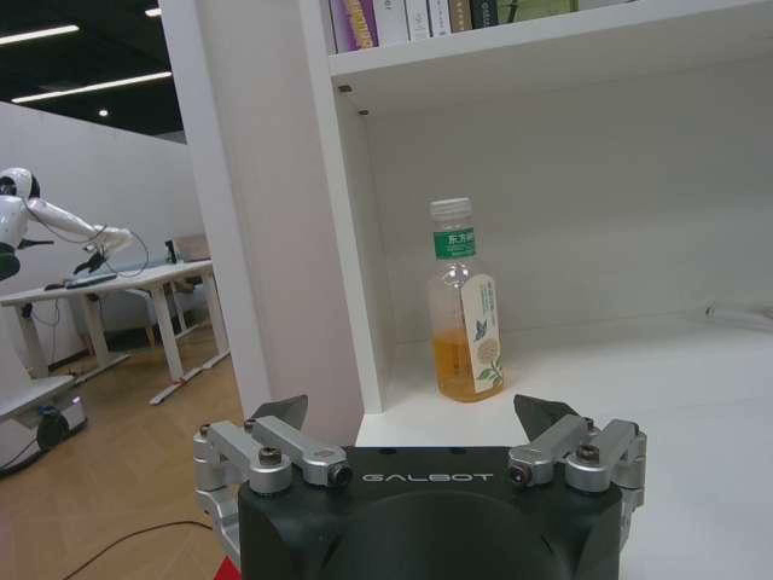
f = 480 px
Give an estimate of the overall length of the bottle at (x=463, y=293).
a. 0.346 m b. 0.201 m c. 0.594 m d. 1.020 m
b
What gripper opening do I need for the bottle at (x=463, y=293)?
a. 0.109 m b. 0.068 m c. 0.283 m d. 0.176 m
b
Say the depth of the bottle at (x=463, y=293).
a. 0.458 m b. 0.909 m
a
